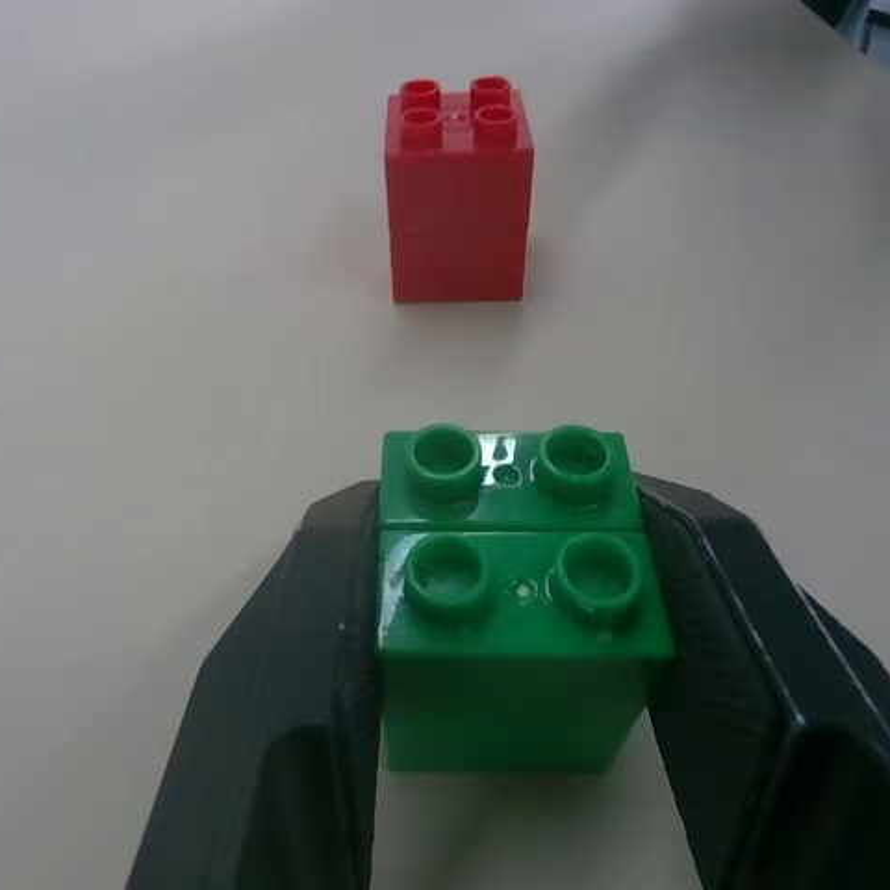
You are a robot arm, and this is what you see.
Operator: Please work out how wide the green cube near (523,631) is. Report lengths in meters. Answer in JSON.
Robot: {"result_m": 0.030}
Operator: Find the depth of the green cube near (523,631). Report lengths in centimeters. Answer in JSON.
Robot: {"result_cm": 7.4}
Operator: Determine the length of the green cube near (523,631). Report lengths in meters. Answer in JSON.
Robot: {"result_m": 0.042}
